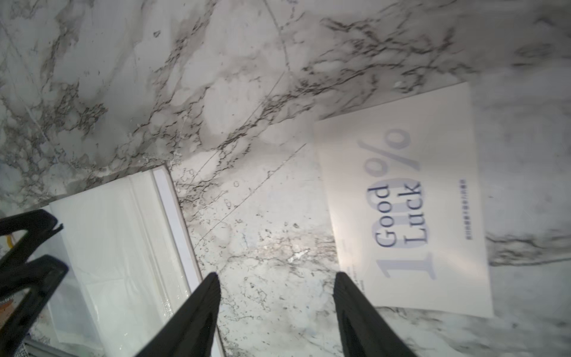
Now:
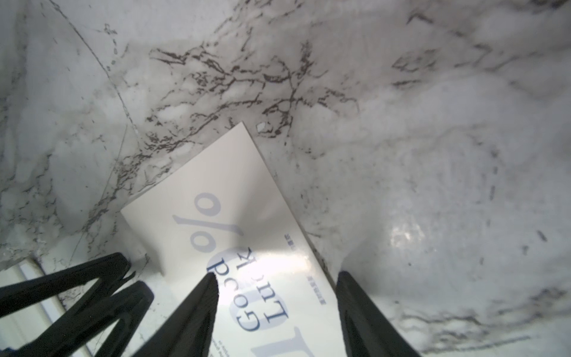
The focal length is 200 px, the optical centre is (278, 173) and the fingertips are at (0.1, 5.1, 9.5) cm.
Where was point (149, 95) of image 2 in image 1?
[310, 51]
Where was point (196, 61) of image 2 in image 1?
[358, 31]
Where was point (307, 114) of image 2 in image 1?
[437, 78]
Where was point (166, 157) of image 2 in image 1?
[311, 99]
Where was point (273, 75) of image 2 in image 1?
[418, 48]
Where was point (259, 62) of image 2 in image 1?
[409, 38]
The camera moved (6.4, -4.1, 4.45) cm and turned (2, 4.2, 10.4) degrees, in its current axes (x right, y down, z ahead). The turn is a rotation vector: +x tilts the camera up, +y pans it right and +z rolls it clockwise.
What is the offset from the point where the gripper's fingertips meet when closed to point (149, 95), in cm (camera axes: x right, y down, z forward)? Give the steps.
Same point in image 1: (310, 51)
Lens distortion: small
Corrected for the turn = (310, 51) rotated by (-2, -4.2, -10.4) degrees = (273, 59)
Parallax in x = 273 − 149 = 124 px
Pixels from centre = 273 − 278 = -5 px
Depth = (focal length × move right − pixels from centre × move ahead) / parallax = (200 × 6.4 − (-5) × 4.45) / 124 = (1280 − (-22.25)) / 124 = 1302.25 / 124 = 10.5 cm
Right of the camera ≈ -6.8 cm
Down from the camera ≈ -3.8 cm
Offset = (right, down, depth) − fingertips = (-6.8, -3.8, 10.5) − (0.1, 5.1, 9.5) = (-6.9, -8.9, 1.0) cm
Between the fingers? no
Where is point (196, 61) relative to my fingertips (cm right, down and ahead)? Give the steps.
Same point in image 1: (358, 31)
Lens distortion: small
Corrected for the turn = (358, 31) rotated by (-2, -4.2, -10.4) degrees = (315, 34)
Parallax in x = 315 − 196 = 119 px
Pixels from centre = 315 − 278 = 37 px
Depth = (focal length × move right − pixels from centre × move ahead) / parallax = (200 × 6.4 − 37 × 4.45) / 119 = (1280 − 164.65) / 119 = 1115.35 / 119 = 9.4 cm
Right of the camera ≈ -3.8 cm
Down from the camera ≈ -4.9 cm
Offset = (right, down, depth) − fingertips = (-3.8, -4.9, 9.4) − (0.1, 5.1, 9.5) = (-3.9, -10.0, -0.1) cm
Between the fingers? no
